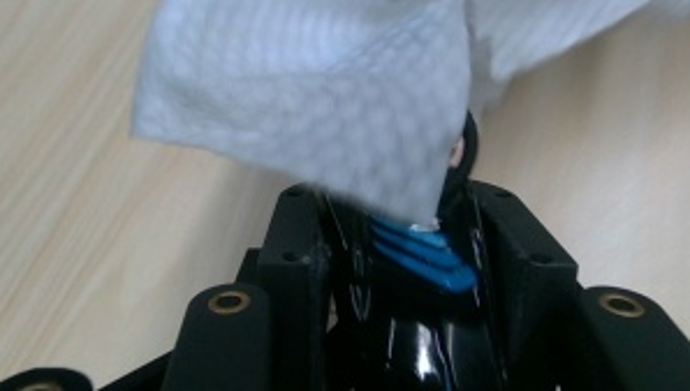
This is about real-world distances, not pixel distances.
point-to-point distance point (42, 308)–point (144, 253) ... 3.7cm
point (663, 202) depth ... 15.3cm
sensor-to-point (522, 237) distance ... 7.4cm
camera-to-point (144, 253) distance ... 16.8cm
